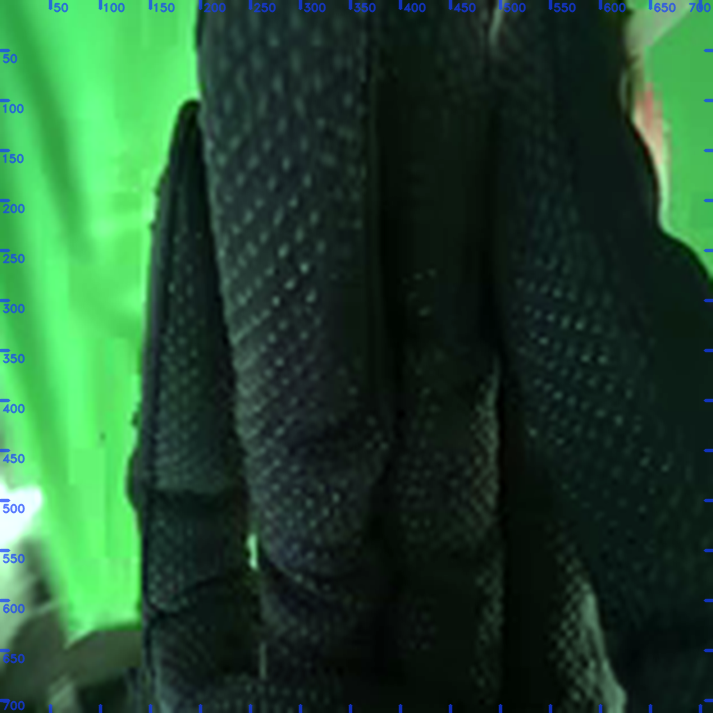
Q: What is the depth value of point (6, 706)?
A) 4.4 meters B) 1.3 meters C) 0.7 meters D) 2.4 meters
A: D)
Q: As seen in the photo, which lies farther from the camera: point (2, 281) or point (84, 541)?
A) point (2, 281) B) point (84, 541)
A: B)
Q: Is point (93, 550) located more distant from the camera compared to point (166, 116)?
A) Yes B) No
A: A)
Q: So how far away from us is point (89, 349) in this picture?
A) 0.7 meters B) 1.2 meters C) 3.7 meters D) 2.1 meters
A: B)
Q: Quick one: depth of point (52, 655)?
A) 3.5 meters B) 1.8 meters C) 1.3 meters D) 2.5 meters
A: D)
